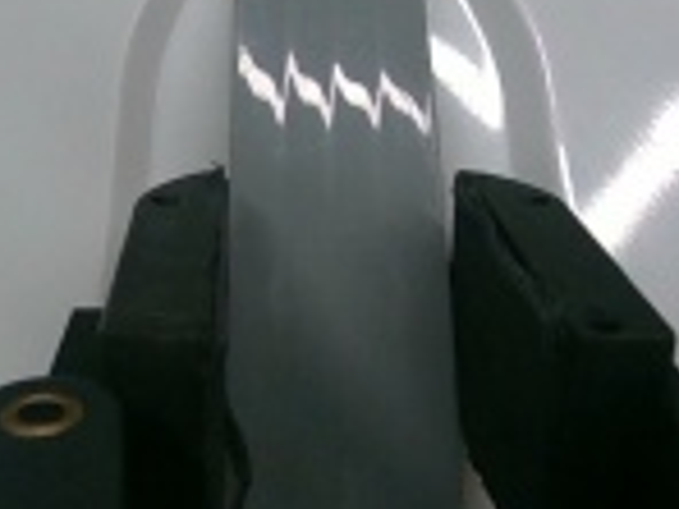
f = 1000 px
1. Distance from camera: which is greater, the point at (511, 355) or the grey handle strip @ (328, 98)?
the grey handle strip @ (328, 98)
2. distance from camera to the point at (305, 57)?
13.1 cm
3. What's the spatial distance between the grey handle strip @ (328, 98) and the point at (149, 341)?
5.9 cm
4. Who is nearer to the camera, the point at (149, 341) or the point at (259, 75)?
the point at (149, 341)
